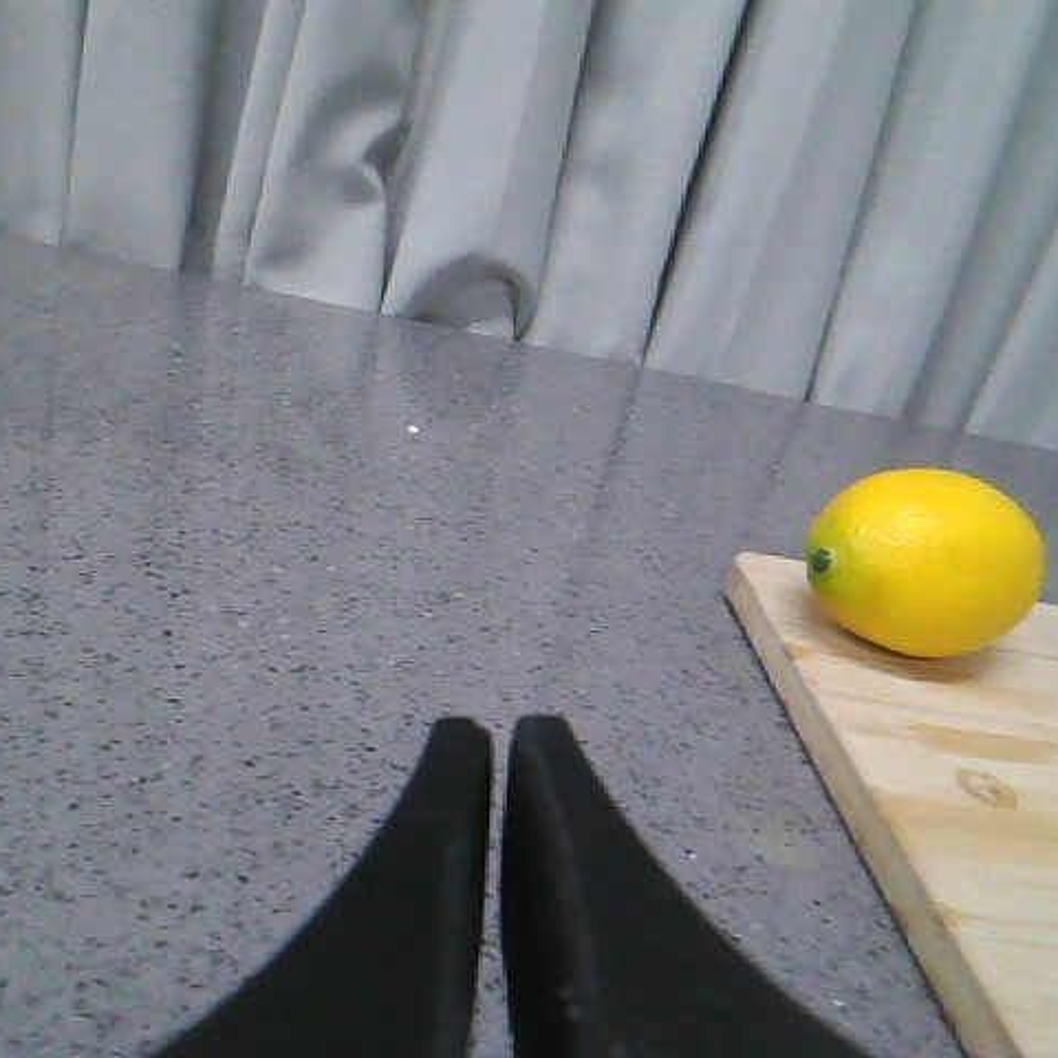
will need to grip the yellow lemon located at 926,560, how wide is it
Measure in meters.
Around 0.079 m, I'd say.
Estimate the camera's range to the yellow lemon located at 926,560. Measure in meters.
0.357 m, roughly.
